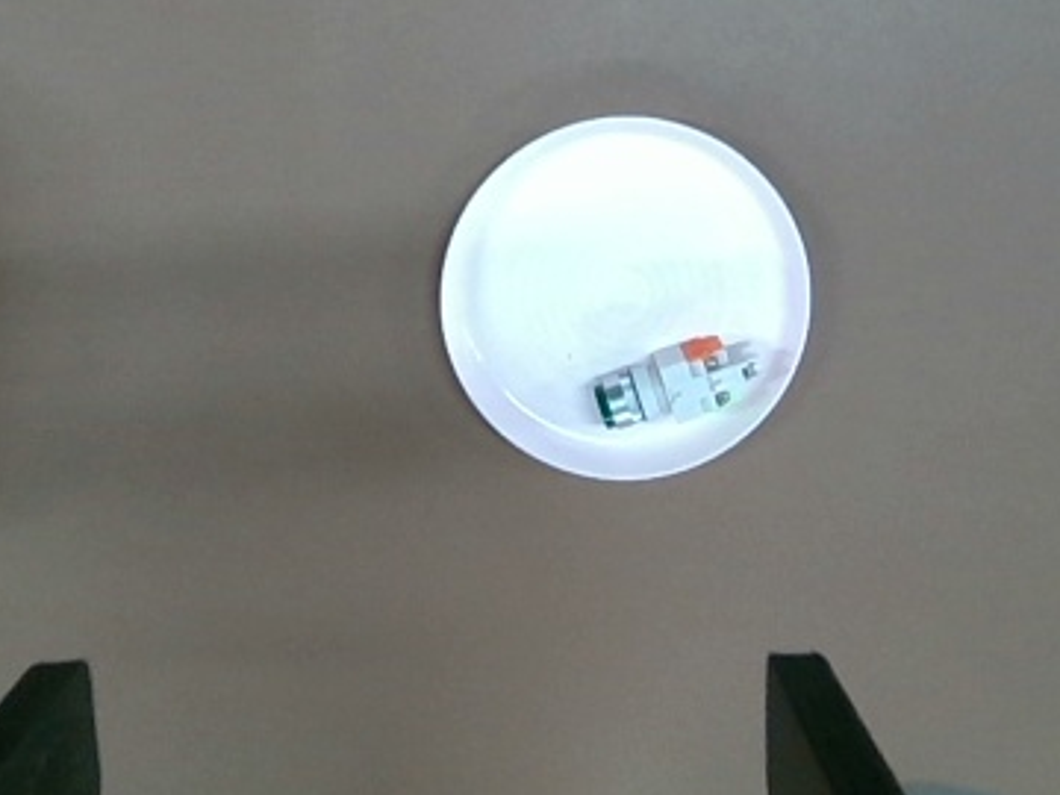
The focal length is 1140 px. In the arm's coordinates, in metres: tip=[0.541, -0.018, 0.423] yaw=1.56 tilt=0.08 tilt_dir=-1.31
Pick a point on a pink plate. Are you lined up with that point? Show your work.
Pink plate: pixel (590, 248)
Going straight down, the gripper lands at: (538, 267)
Error right in the image: about 0.027 m
Error up in the image: about 0.009 m
Image right, in the arm's axes = (cos(yaw), sin(yaw)) = (cos(1.56), sin(1.56)) = (0.011, 1.000)
Image up, in the arm's axes = (-sin(yaw), cos(yaw)) = (-1.000, 0.011)
Move = error right * image right + error up * image up = 0.027 * (0.011, 1.000) + 0.009 * (-1.000, 0.011) = (-0.009, 0.027) m
Target = tip + move = (0.541, -0.018) + (-0.009, 0.027) = (0.532, 0.009) m
Distance to move = sqrt((-0.009)^2 + 0.027^2) = 0.028 m
Lined up (within 0.02 m)? 0.028 >= 0.02, so no
